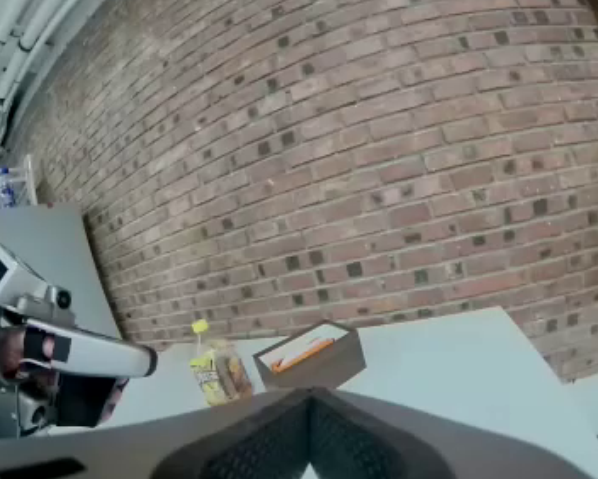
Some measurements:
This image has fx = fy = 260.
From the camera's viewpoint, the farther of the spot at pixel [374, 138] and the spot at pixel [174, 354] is the spot at pixel [174, 354].
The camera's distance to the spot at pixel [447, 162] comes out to 582 millimetres.
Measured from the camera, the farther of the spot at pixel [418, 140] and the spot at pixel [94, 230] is the spot at pixel [94, 230].
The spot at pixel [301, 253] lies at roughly 752 millimetres from the camera.
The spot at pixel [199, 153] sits 820 millimetres from the camera.
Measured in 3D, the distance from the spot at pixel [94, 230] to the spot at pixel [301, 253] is 1075 millimetres.
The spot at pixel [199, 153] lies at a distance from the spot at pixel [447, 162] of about 743 millimetres.
